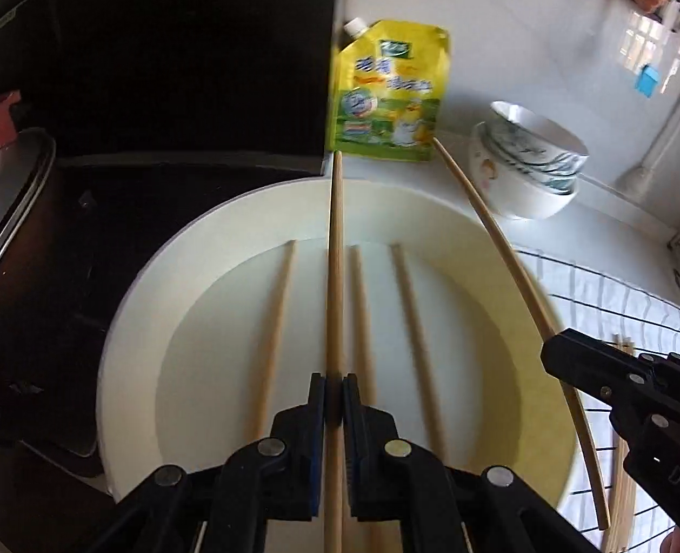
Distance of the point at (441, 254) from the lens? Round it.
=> Approx. 26 cm
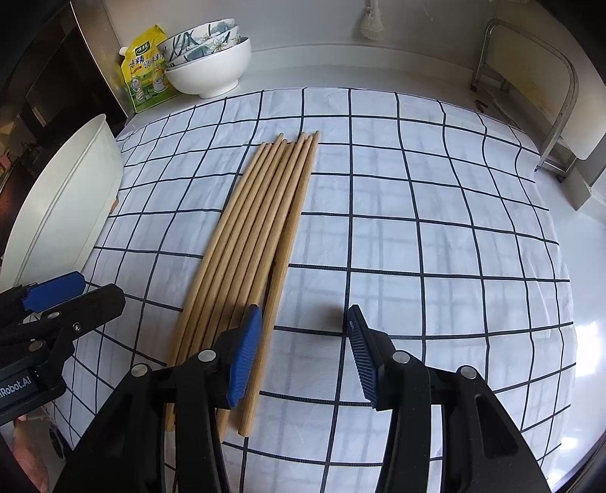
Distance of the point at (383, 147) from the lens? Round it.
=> Approx. 18 cm
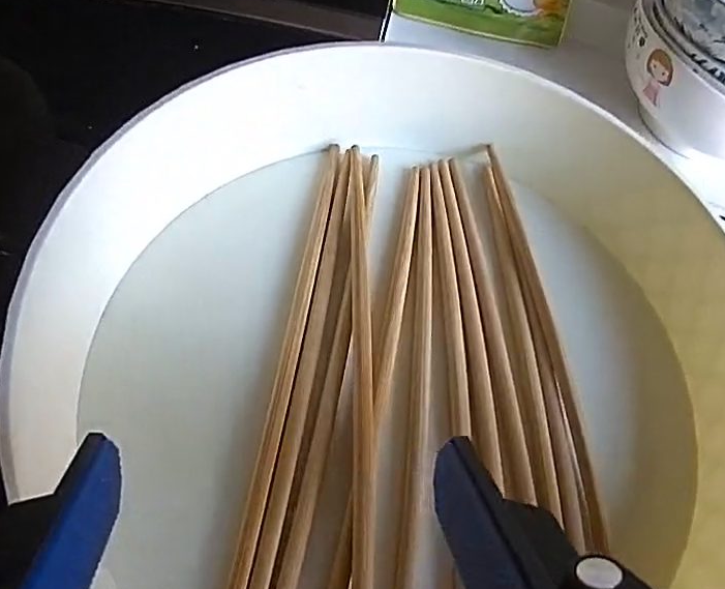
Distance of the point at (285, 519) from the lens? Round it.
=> Approx. 21 cm
